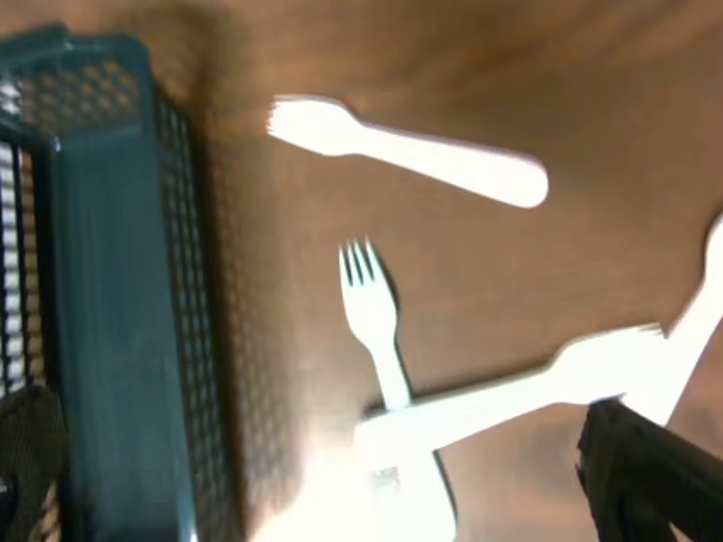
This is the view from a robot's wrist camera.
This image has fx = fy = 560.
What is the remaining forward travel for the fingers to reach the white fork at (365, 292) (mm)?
About 196 millimeters
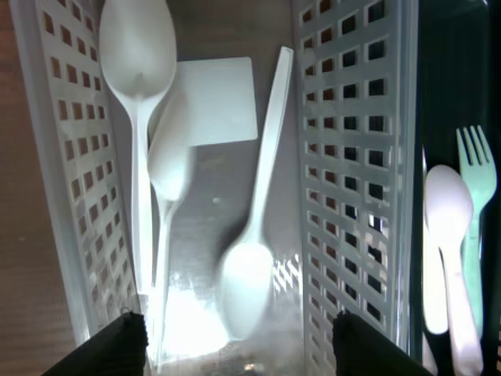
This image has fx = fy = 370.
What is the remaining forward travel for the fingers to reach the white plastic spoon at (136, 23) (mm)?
About 132 millimeters
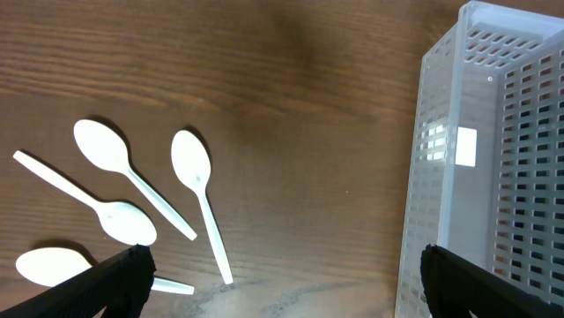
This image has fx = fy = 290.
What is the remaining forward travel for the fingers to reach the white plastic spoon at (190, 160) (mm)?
About 206 millimeters
